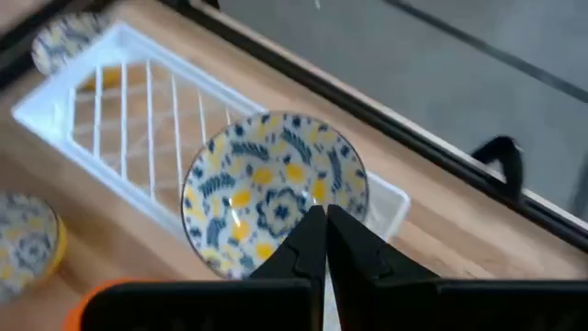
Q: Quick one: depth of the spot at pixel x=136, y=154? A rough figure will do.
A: ~27 centimeters
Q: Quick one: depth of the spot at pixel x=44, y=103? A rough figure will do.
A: ~28 centimeters
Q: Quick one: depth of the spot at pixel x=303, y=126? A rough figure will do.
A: ~22 centimeters
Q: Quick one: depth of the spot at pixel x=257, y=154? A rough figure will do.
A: ~23 centimeters
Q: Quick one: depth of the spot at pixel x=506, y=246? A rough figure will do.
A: ~40 centimeters
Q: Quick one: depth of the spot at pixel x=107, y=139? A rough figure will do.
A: ~28 centimeters
